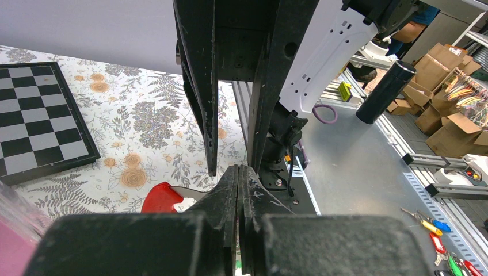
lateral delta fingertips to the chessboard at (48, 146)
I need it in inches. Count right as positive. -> -13.2
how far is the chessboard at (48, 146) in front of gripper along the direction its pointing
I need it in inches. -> 7.0
